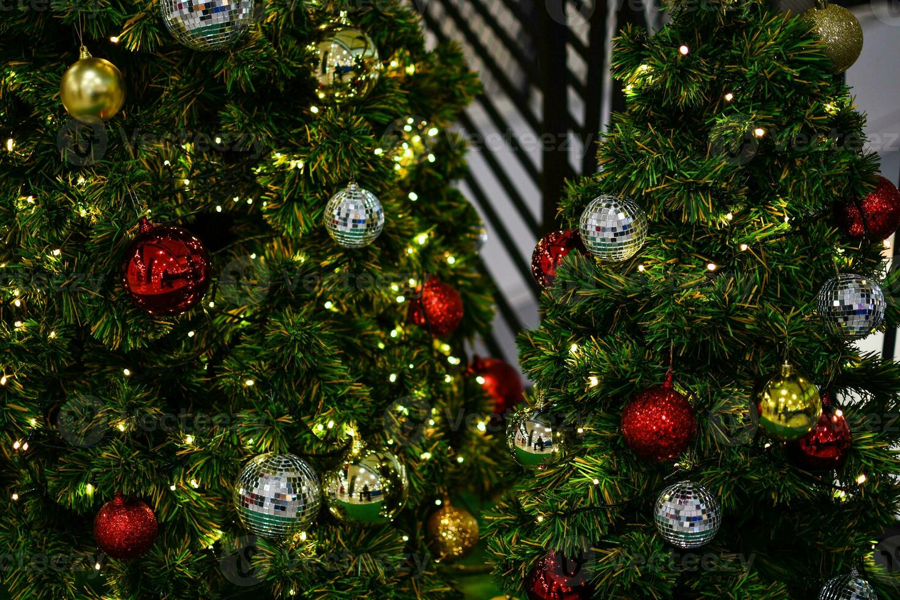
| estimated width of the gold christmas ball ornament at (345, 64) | 0.2 feet. |
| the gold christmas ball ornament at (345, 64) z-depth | 4.2 feet. |
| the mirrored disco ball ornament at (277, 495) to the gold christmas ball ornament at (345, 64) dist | 1.4 feet. |
